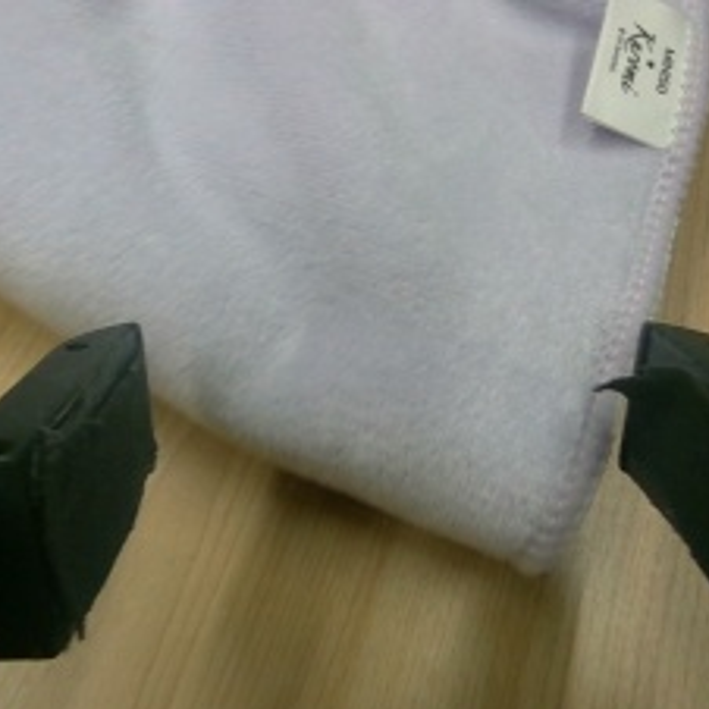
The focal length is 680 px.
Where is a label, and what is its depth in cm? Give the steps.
Pixel: (644, 73)
Opposite edges: (593, 57), (684, 81)
Size in pixels = √((684 − 593)² + (81 − 57)²) = 94 px
Actual size ≈ 2.1 cm
Distance = focal length × actual size ÷ size in pixels = 680 × 2.1 ÷ 94 = 15.2 cm
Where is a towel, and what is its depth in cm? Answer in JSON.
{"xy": [302, 236], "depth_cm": 13.9}
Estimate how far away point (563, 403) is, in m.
0.110
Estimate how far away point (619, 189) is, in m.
0.143
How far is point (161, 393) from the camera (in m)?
0.123
